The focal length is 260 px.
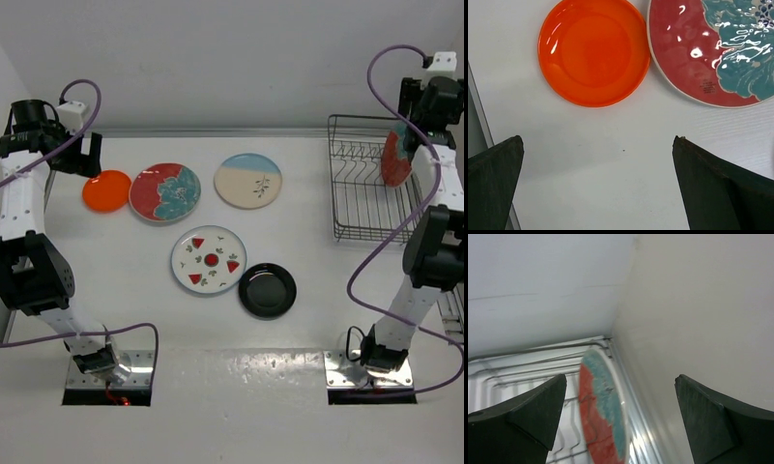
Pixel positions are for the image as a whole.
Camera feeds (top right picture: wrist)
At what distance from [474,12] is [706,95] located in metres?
0.343

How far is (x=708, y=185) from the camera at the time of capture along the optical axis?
0.100 meters

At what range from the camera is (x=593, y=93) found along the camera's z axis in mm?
353

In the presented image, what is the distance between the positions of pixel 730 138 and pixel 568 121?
0.753 feet

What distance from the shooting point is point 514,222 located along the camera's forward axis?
0.401 m

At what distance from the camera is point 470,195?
0.091m

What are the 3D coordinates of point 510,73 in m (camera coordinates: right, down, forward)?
(-0.161, -0.059, 0.365)

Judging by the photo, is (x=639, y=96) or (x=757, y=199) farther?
(x=639, y=96)

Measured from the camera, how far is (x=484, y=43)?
36.0 cm

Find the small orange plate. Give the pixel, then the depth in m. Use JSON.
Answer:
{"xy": [594, 47], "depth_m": 0.347}

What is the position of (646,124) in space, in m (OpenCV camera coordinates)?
(0.035, 0.013, 0.369)

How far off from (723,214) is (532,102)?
330 millimetres

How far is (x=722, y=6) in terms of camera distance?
335 mm

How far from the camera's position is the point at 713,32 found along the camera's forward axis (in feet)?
1.111

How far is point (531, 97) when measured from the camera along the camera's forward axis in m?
0.369

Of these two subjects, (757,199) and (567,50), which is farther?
(567,50)

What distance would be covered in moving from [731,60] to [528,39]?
10.92 inches

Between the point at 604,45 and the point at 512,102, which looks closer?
the point at 604,45
